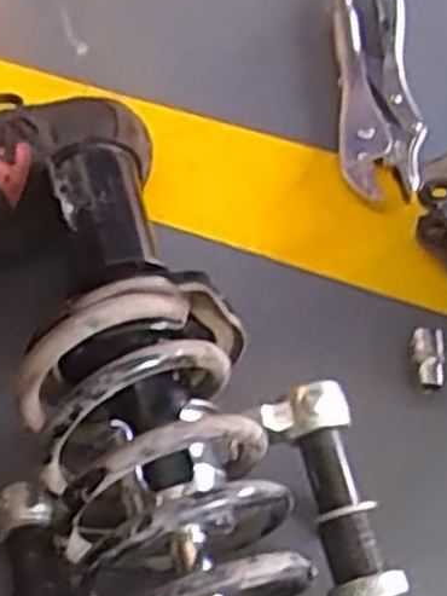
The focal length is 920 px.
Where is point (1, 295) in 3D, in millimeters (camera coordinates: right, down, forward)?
(-149, 0, 630)

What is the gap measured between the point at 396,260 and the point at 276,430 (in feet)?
0.649

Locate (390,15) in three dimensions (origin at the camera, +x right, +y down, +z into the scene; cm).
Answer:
(13.5, -22.4, 77.8)

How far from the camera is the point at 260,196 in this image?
680mm

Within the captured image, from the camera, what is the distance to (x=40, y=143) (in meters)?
0.634

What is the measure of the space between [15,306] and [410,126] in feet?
1.033

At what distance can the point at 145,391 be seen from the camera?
50.9 centimetres

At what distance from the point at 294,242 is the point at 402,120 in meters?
0.131

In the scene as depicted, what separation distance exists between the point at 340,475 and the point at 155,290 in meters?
0.140

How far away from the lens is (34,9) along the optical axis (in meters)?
0.802

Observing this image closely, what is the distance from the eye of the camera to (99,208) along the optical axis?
1.872 ft

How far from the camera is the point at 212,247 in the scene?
66.4 centimetres

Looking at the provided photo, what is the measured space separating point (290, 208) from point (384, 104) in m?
0.116

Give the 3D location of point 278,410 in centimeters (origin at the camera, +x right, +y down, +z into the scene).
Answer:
(3.0, 6.1, 49.4)

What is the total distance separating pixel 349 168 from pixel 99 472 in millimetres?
334

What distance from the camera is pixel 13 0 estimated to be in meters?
0.813

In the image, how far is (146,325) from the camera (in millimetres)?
521

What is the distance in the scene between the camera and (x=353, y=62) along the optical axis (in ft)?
2.412
